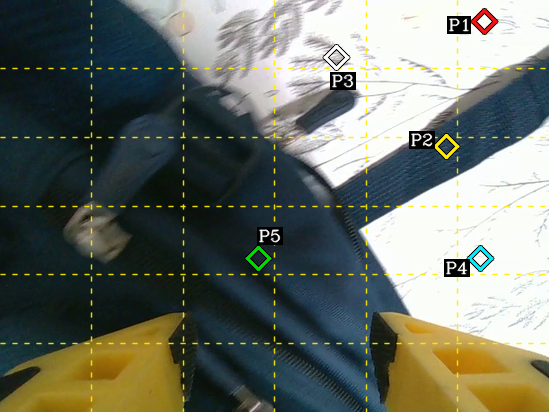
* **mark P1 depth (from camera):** 13.9 centimeters
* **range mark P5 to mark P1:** 13.6 centimeters
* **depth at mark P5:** 11.3 centimeters
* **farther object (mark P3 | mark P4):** Mark P4
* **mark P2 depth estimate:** 15.1 centimeters
